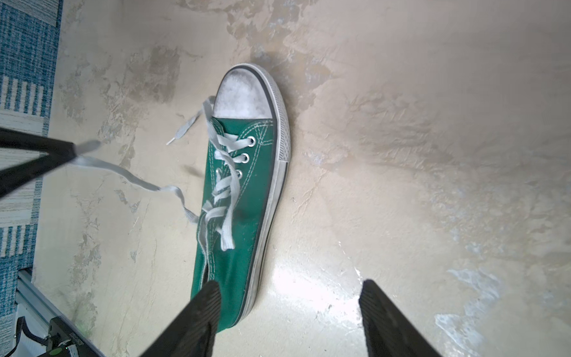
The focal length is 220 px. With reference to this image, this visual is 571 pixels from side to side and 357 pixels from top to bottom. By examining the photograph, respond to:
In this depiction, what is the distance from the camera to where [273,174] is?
0.702ft

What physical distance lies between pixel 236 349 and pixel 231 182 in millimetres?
190

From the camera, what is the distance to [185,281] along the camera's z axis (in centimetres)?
30.0

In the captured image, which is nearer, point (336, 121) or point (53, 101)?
point (336, 121)

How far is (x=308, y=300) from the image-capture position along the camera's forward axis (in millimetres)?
222

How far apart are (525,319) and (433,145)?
5.05 inches

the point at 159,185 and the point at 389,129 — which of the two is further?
the point at 159,185

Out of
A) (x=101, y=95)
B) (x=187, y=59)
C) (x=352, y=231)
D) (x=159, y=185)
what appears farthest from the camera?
(x=101, y=95)

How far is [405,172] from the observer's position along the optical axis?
18.3 cm

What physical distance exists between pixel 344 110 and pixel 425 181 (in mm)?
92

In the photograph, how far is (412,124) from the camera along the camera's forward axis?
7.13 inches

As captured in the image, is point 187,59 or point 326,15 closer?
point 326,15

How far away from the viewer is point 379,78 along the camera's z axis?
0.633 ft

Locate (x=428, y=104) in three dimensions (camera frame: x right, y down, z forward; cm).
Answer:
(11.9, -5.8, 17.6)

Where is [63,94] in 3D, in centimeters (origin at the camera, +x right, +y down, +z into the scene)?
(-48.2, -17.2, 47.9)

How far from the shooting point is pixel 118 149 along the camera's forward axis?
0.378m

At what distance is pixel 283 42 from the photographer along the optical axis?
23.7cm

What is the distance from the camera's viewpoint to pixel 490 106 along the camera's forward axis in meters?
0.158

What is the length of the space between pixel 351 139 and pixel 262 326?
0.690 feet

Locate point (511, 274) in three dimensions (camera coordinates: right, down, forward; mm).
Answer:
(162, 64, 153)

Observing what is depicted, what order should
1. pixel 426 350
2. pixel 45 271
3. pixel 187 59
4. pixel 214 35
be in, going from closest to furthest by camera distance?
pixel 426 350
pixel 214 35
pixel 187 59
pixel 45 271

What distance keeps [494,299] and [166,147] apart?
38.8cm

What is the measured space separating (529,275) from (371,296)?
153 millimetres
